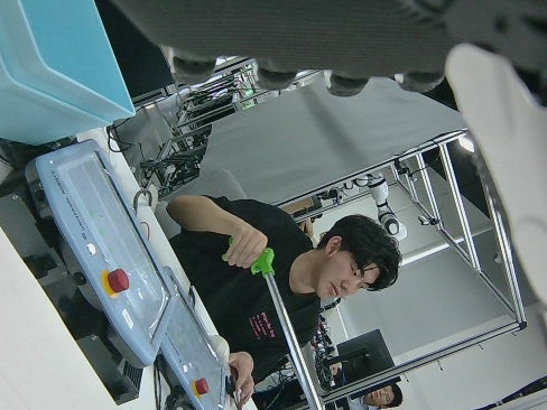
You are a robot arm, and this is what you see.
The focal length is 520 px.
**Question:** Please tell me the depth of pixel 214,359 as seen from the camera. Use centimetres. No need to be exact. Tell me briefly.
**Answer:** The range from the camera to pixel 214,359 is 117 cm.

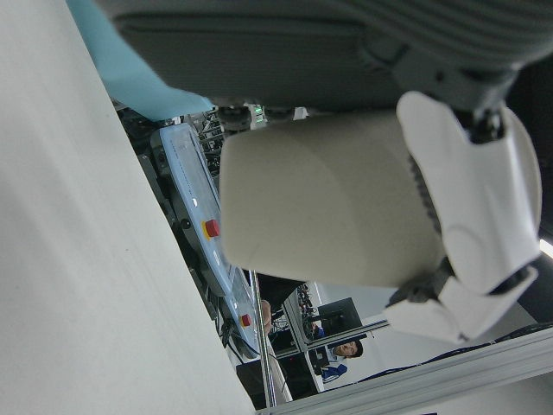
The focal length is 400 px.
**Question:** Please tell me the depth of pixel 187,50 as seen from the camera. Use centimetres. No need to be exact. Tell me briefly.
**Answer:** The range from the camera to pixel 187,50 is 8 cm.

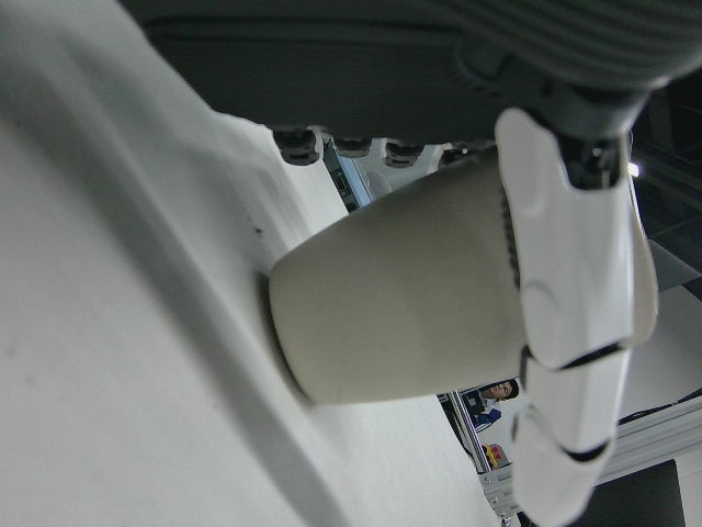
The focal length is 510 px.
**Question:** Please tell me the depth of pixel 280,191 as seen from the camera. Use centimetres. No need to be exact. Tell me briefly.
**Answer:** The range from the camera to pixel 280,191 is 26 cm.

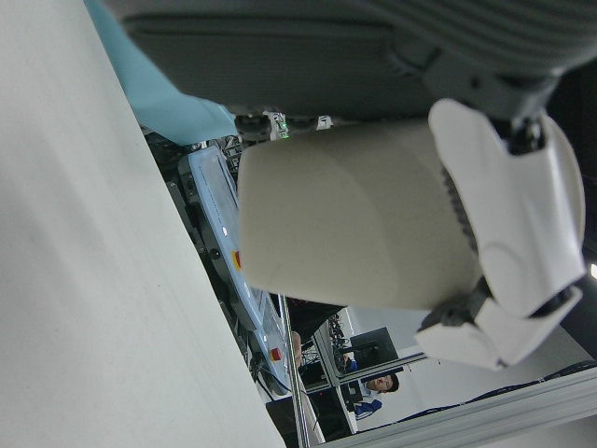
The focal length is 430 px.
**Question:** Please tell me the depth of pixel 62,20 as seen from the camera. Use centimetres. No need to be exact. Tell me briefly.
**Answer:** The range from the camera to pixel 62,20 is 39 cm.

